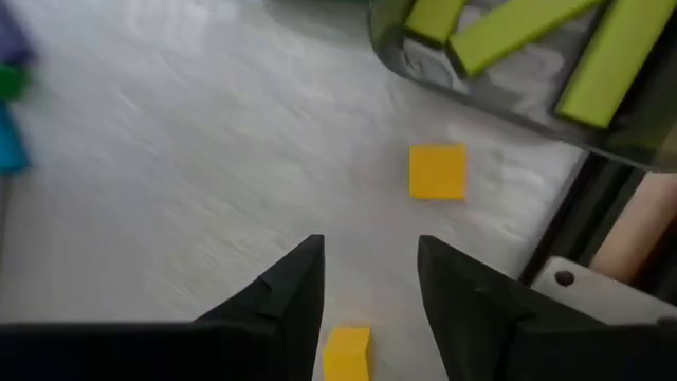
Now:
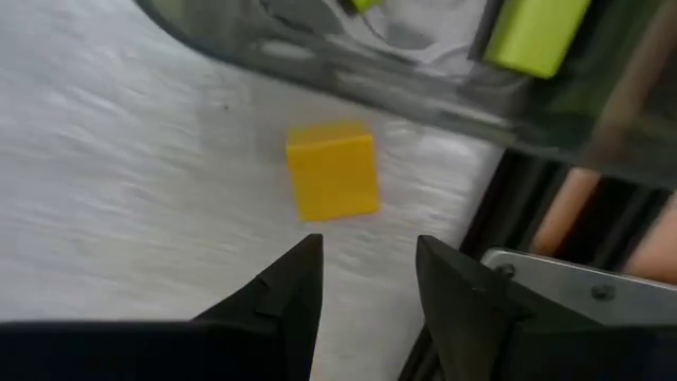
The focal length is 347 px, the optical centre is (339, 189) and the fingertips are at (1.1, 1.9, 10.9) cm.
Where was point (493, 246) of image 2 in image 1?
[555, 254]
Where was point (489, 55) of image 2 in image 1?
[558, 108]
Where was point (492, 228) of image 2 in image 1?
[559, 237]
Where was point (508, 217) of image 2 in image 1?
[571, 230]
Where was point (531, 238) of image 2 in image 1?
[594, 253]
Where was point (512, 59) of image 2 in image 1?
[574, 111]
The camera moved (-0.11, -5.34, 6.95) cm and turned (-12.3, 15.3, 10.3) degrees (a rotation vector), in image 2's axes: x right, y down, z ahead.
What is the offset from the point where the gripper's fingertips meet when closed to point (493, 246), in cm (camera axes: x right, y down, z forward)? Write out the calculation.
Same point in image 1: (555, 254)
Lens distortion: small
With the camera's turn undone = (555, 254) rotated by (12.3, -15.3, -10.3) degrees = (442, 149)
Parallax in y = 149 - 246 = -97 px
Pixels from centre = 149 - 189 = -40 px
Depth = (focal length * move down - pixels from centre * move ahead) / parallax = (347 * (-5.34) - (-40) * 6.95) / (-97) = (-1852.98 - (-278)) / (-97) = -1574.98 / (-97) = 16.2 cm
Right of the camera = (x - centre x) * depth / focal length = (493 - 339) * 16.2 / 347 = 7.2 cm
Down from the camera = (y - centre y) * depth / focal length = (246 - 189) * 16.2 / 347 = 2.7 cm
From the fingertips = (right, down, depth) - fingertips = (7.2, 2.7, 16.2) - (1.1, 1.9, 10.9) = (6.1, 0.8, 5.3) cm
Between the fingers? no
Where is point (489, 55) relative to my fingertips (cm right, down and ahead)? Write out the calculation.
Same point in image 1: (558, 108)
Lens distortion: small
With the camera's turn undone = (558, 108) rotated by (12.3, -15.3, -10.3) degrees = (434, 9)
Parallax in x = 434 - 489 = -55 px
Pixels from centre = 434 - 339 = 95 px
Depth = (focal length * move right - pixels from centre * move ahead) / parallax = (347 * (-0.11) - 95 * 6.95) / (-55) = (-38.17 - 660.25) / (-55) = -698.42 / (-55) = 12.7 cm
Right of the camera = (x - centre x) * depth / focal length = (489 - 339) * 12.7 / 347 = 5.5 cm
Down from the camera = (y - centre y) * depth / focal length = (55 - 189) * 12.7 / 347 = -4.9 cm
From the fingertips = (right, down, depth) - fingertips = (5.5, -4.9, 12.7) - (1.1, 1.9, 10.9) = (4.4, -6.8, 1.8) cm
Between the fingers? no
